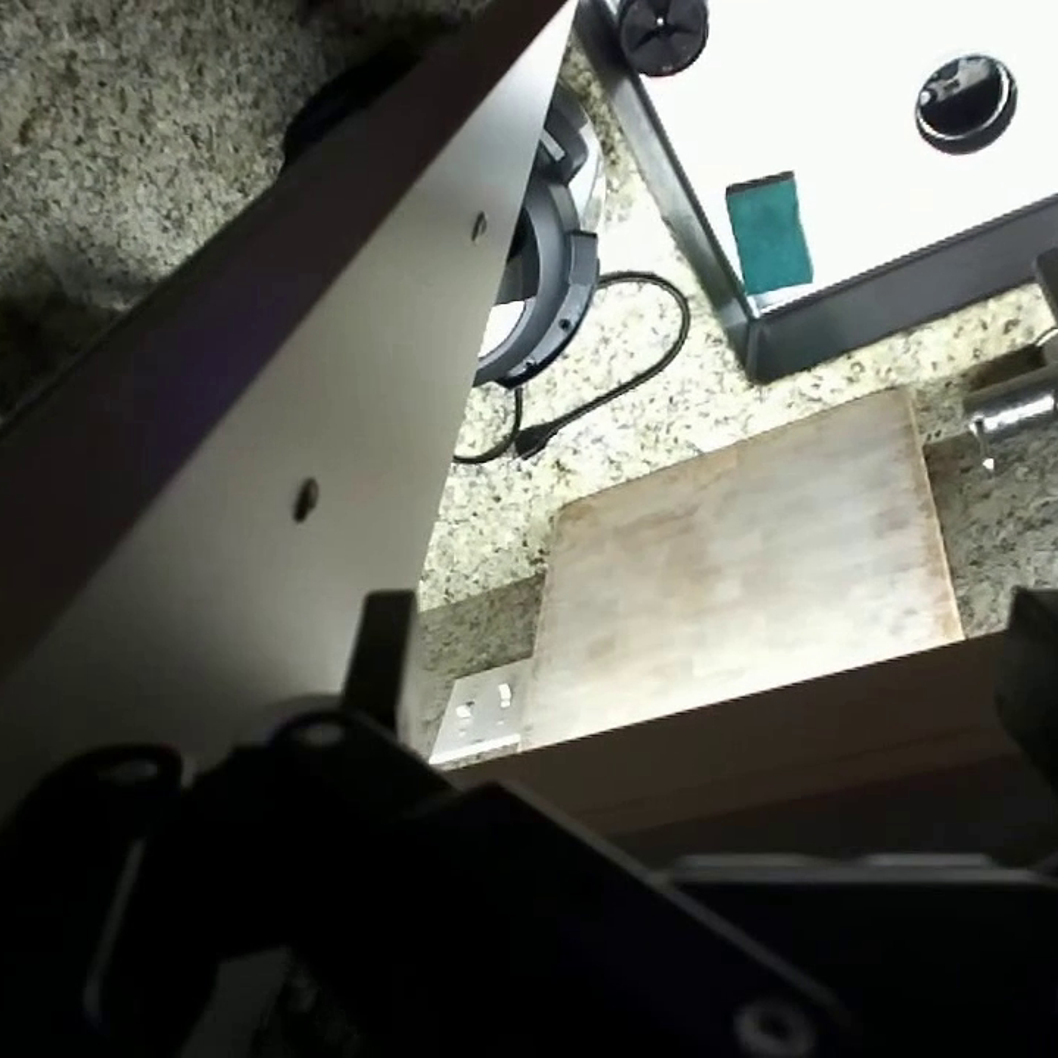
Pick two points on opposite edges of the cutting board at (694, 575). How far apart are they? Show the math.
Physical span ≈ 37.5 cm
Edges: (541, 615), (935, 513)
Span in pixels = sqrt((935 - 541)^2 + (615 - 513)^2) = 407 px
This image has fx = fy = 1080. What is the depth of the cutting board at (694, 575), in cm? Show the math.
Distance from the camera = focal length * physical span / span in pixels = 1080 * 37.5 / 407 = 99.5 cm
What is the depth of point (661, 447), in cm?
111.1
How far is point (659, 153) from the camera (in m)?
1.045
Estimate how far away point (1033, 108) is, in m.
1.013
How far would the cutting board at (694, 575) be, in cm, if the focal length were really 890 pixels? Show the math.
Distance from the camera = focal length * physical span / span in pixels = 890 * 37.5 / 407 = 82.0 cm
